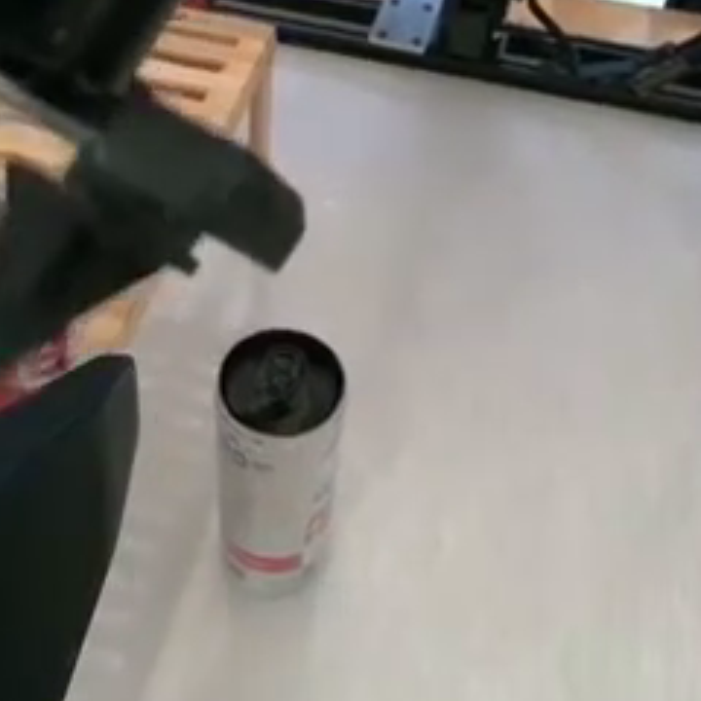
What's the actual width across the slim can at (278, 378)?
Approximately 1.9in.
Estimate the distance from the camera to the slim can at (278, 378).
15.8in, roughly.
